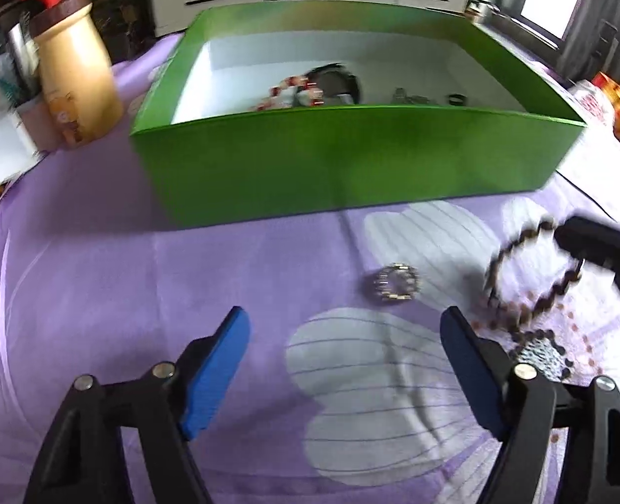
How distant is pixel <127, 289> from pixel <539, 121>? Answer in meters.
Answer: Approximately 0.256 m.
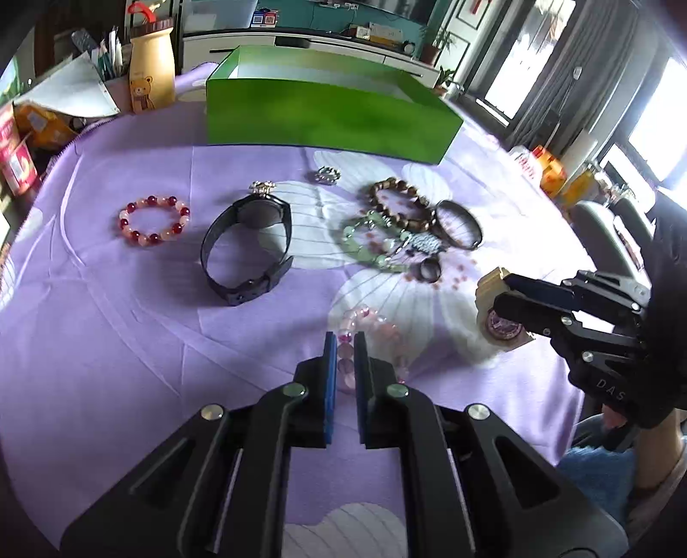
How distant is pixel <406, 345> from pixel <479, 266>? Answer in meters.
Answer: Approximately 0.117 m.
